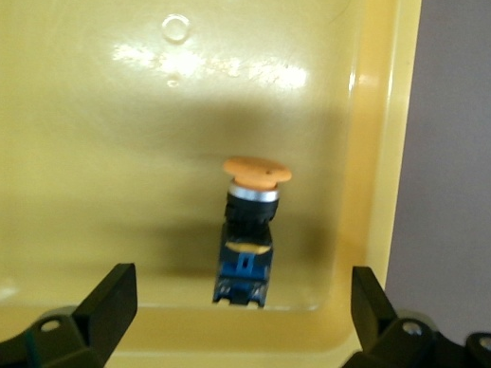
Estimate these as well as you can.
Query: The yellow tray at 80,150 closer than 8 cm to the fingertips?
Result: No.
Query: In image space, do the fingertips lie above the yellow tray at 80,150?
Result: No.
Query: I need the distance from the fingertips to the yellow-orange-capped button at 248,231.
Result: About 3.5 cm.
